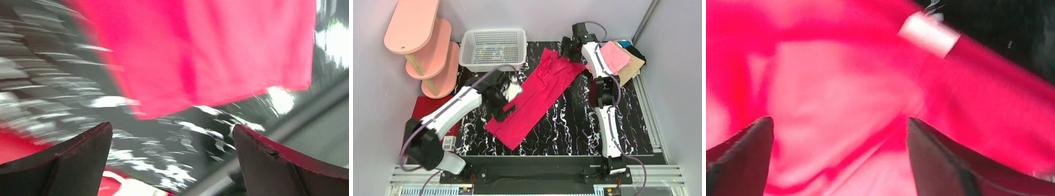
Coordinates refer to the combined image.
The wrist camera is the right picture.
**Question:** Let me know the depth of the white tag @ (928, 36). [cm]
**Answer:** 15.6 cm

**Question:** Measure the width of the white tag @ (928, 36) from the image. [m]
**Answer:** 0.015 m

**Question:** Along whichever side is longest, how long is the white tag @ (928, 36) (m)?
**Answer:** 0.027 m

